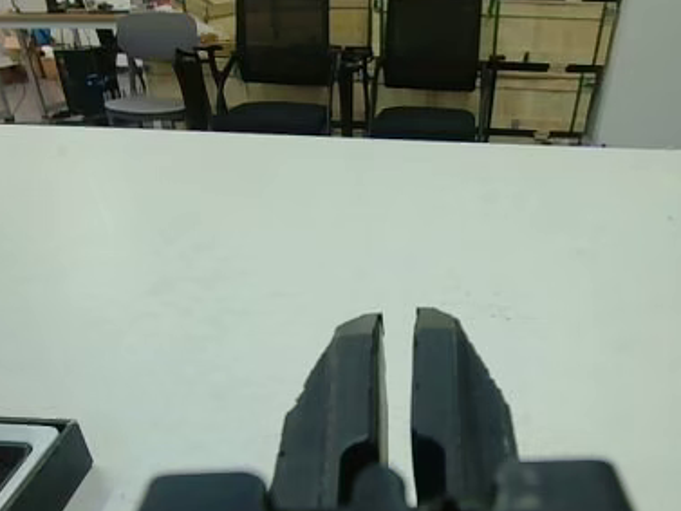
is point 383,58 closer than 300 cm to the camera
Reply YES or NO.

YES

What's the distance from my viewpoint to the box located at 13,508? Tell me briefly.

It's roughly 15.6 cm from the lens.

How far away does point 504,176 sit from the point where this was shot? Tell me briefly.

The depth is 51.3 cm.

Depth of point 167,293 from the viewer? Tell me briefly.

Roughly 31.8 cm.

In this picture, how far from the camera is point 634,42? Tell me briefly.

Estimated at 217.8 cm.

